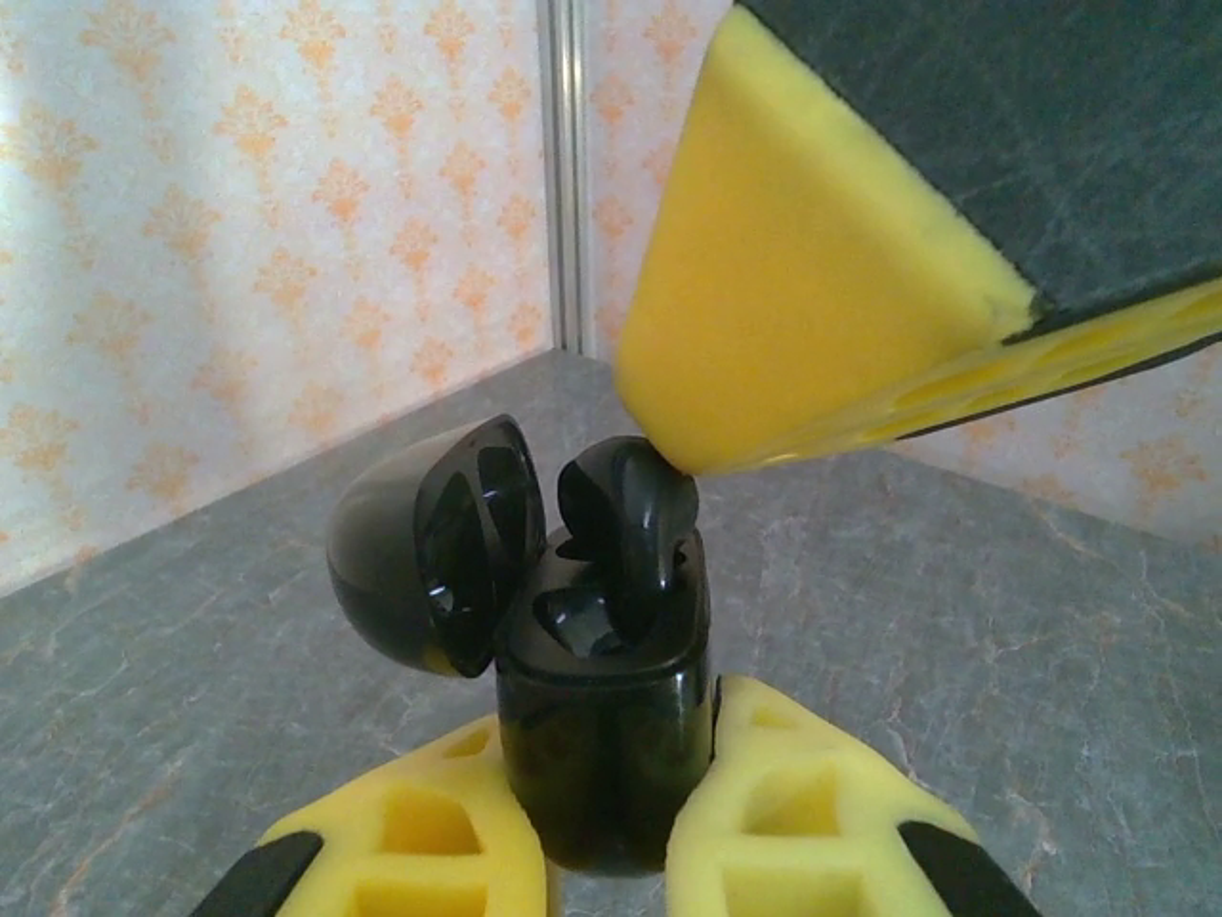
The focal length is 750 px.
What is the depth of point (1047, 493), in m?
0.675
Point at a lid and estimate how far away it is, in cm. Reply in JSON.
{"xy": [434, 535], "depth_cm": 6.8}
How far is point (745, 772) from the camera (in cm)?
6.9
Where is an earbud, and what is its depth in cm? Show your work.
Pixel: (631, 505)
Opposite edges: (596, 445), (673, 582)
Size in pixels = sqrt((673 - 596)^2 + (582 - 445)^2) = 157 px
Actual size ≈ 1.7 cm
Distance = focal length * actual size / size in pixels = 750 * 1.7 / 157 = 8.1 cm
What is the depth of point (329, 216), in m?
0.665
